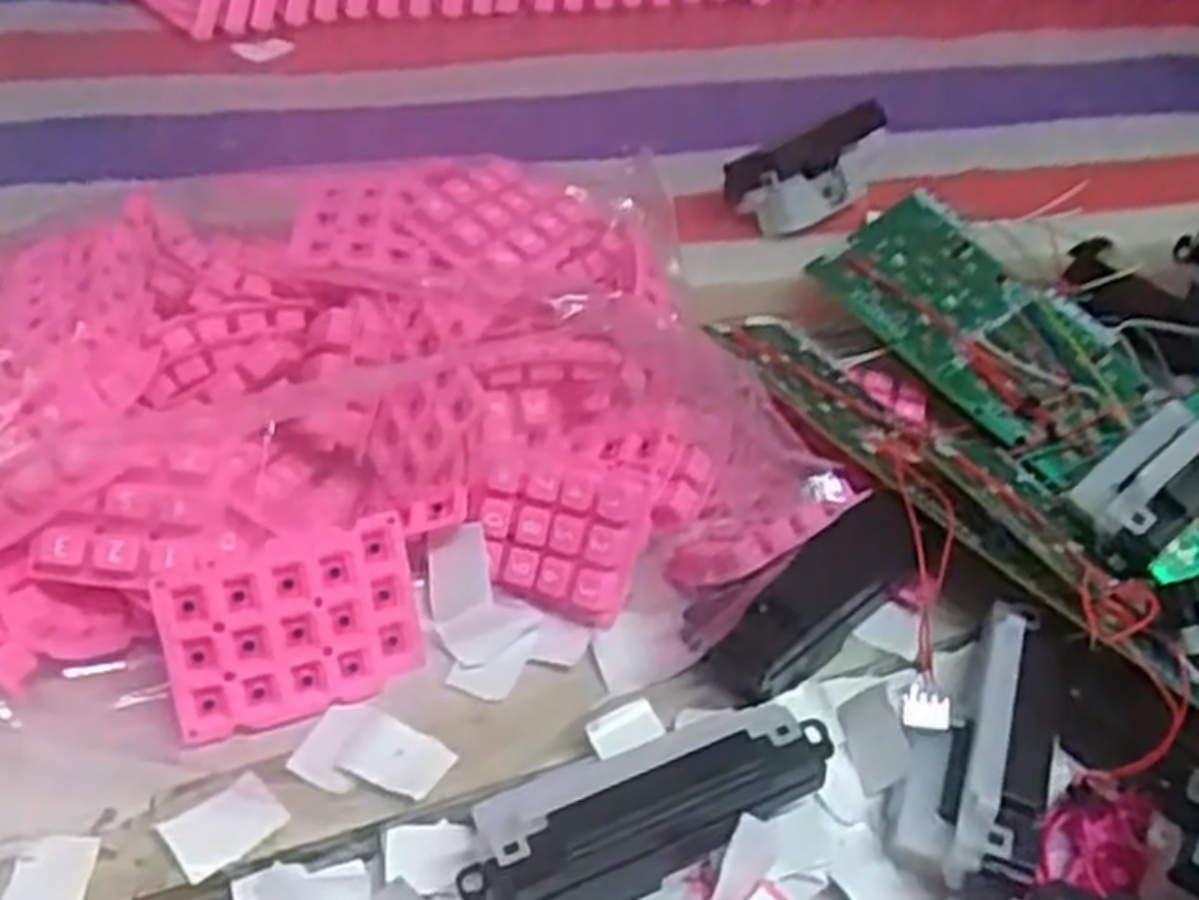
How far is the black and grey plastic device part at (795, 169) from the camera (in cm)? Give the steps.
Endpoints: (723, 196), (887, 123)
Real span: about 8.1 cm
Span in the image = sqrt((887 - 723)^2 + (196 - 123)^2) = 180 px
Focal length: about 1180 px
Distance from the camera = focal length * real span / span in the image = 1180 * 8.1 / 180 = 53.1 cm
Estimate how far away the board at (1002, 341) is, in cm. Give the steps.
Endpoints: (863, 224), (1117, 445)
Real span: about 13.8 cm
Span in the image = sqrt((1117 - 863)^2 + (445 - 224)^2) = 337 px
Distance from the camera = focal length * real span / span in the image = 1180 * 13.8 / 337 = 48.3 cm
